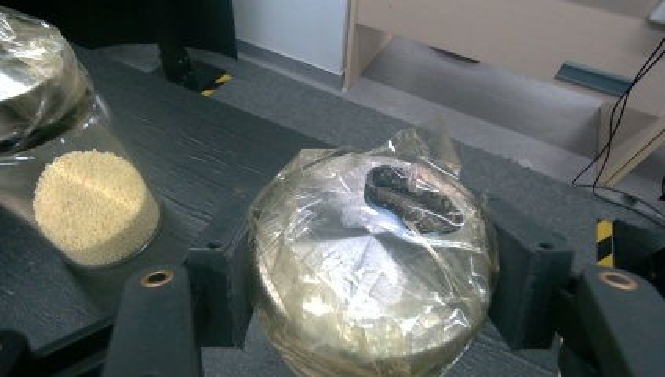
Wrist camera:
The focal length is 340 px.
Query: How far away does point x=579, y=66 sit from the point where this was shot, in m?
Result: 1.10 m.
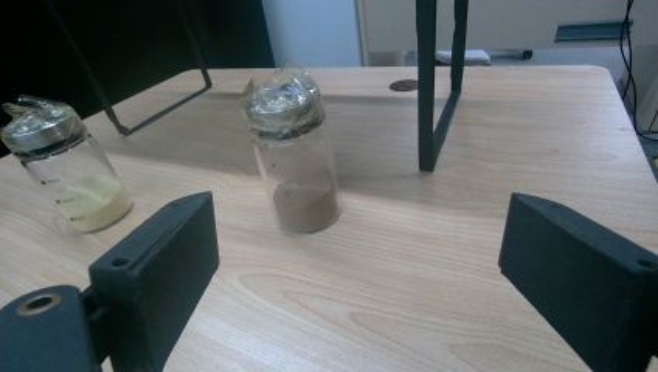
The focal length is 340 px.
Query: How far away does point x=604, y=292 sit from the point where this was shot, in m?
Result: 0.06 m.
